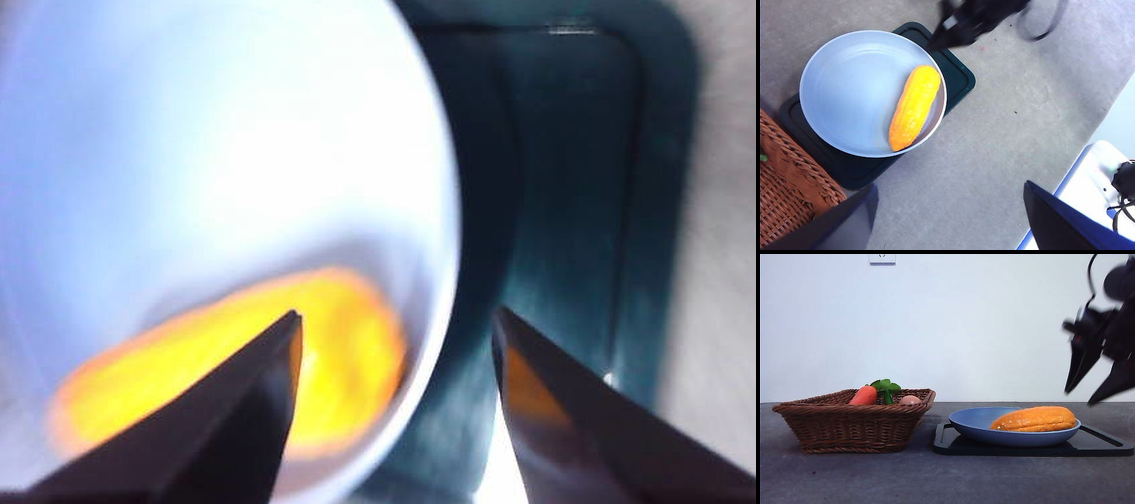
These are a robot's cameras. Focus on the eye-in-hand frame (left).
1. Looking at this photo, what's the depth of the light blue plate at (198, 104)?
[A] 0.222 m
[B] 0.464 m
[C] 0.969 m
[A] 0.222 m
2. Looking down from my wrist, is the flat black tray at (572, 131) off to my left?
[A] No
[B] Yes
[A] No
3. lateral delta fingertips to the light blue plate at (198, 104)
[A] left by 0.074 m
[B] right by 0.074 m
[A] left by 0.074 m
